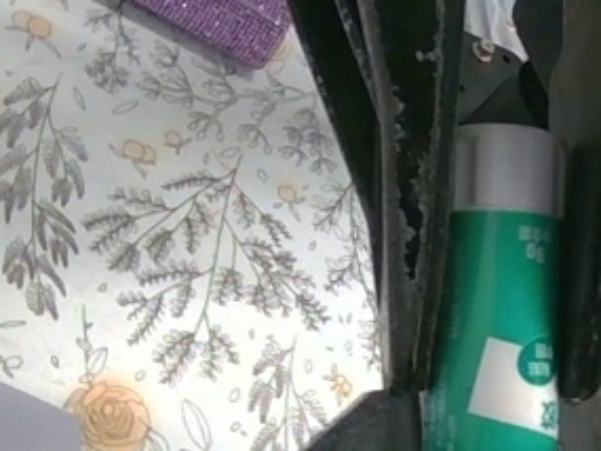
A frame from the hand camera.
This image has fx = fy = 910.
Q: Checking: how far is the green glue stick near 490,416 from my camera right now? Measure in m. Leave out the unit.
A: 0.118
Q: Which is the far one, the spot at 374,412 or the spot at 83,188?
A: spot at 83,188
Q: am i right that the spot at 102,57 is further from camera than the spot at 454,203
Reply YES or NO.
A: YES
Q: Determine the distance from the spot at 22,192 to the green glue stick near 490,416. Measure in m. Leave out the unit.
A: 0.288
